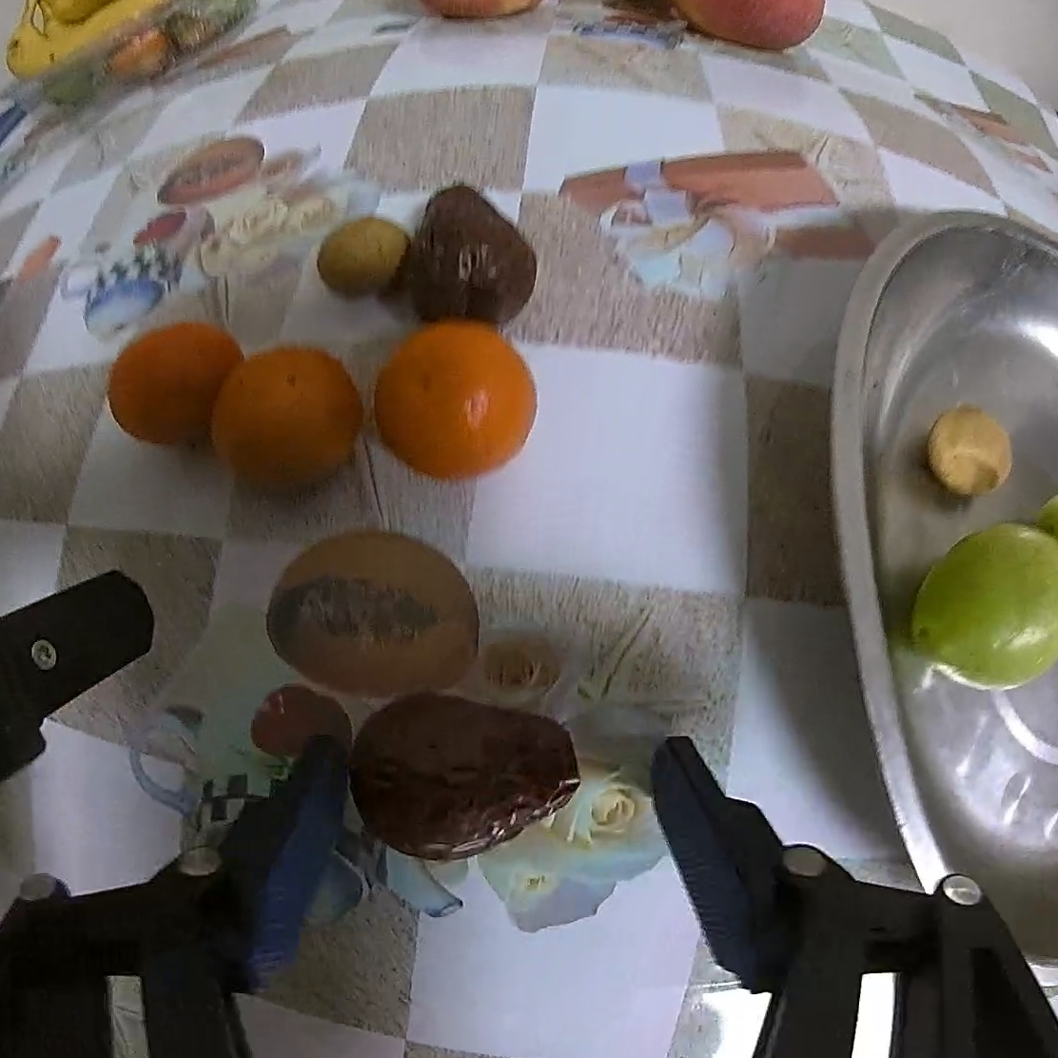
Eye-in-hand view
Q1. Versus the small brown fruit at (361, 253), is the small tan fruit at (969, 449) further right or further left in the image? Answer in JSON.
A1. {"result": "right"}

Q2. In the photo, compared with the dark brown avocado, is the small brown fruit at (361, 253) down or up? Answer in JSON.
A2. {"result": "up"}

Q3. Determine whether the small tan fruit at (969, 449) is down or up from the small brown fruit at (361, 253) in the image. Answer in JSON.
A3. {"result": "down"}

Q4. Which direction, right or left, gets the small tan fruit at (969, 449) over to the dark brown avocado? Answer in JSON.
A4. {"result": "left"}

